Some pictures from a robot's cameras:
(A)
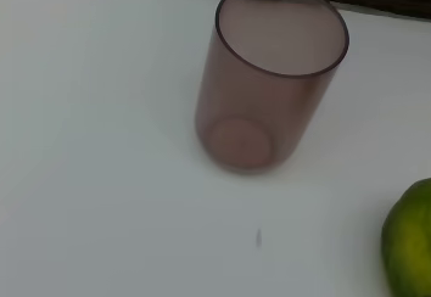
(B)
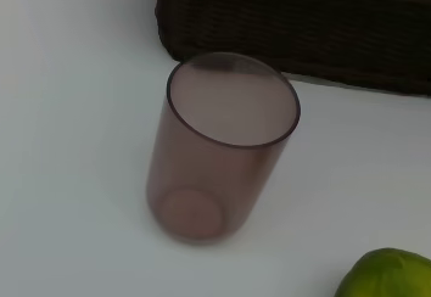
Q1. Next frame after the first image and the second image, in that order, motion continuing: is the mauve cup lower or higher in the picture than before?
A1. Lower

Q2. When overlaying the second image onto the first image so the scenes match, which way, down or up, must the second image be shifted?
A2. Up

